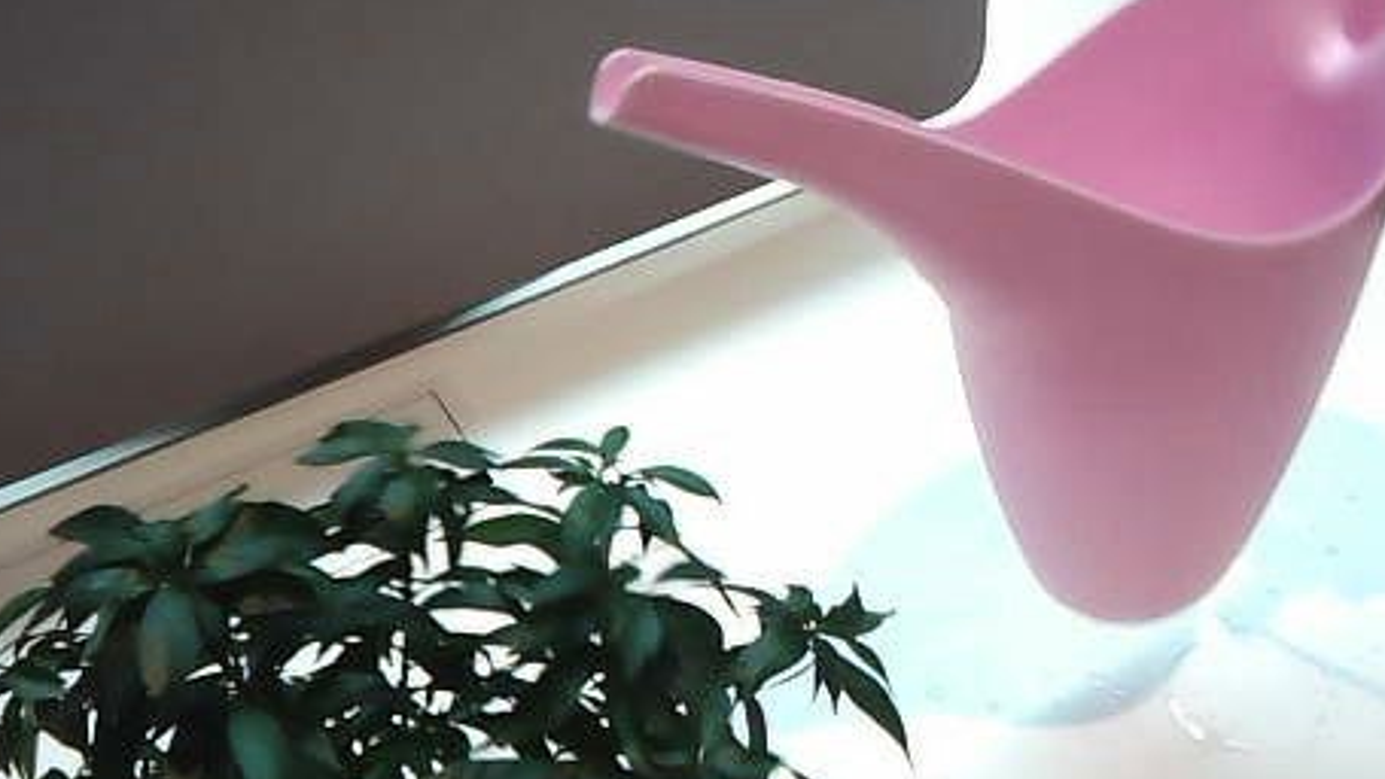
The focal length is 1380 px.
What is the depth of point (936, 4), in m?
0.857
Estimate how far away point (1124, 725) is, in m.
0.589
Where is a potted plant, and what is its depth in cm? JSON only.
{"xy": [439, 713], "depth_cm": 29.6}
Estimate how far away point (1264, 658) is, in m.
0.603
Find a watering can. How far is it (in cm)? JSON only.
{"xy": [1143, 235], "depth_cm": 37.5}
